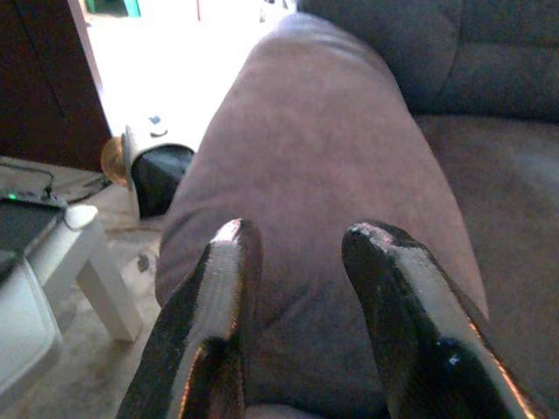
> What's the distance from my viewpoint to the point at <541, 324> in cm? Roughly is fine. Tell me briefly.
Around 34cm.
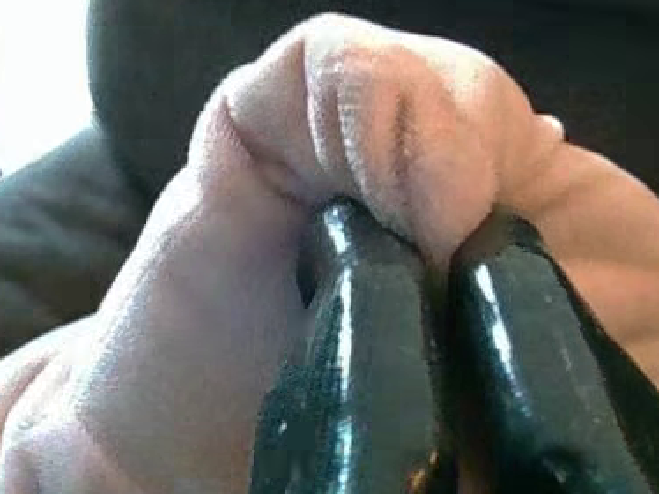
> What's the distance from my viewpoint to the point at <92, 420> in cm? Roughly is fine. Tell me briefly.
Around 10cm.
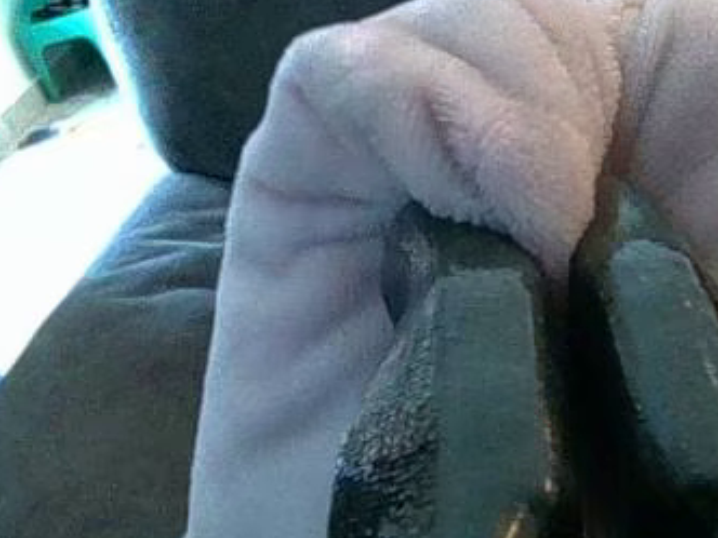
> What's the distance from my viewpoint to the point at <327, 418> in cm? Roughly is fine. Tell me briefly.
Around 11cm.
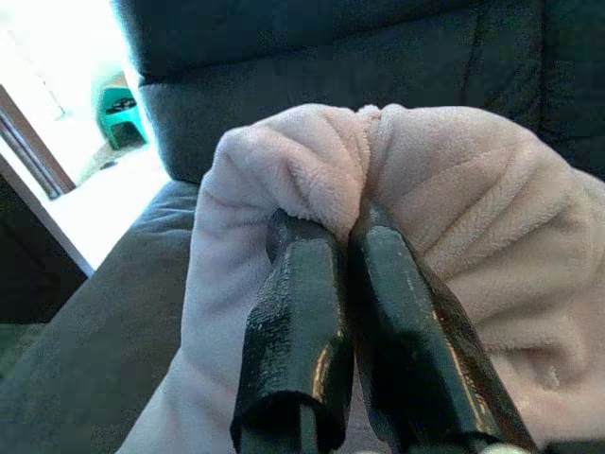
> What's the distance from my viewpoint to the point at <269, 150> in cm? Roughly is fine. Tell me briefly.
Around 9cm.
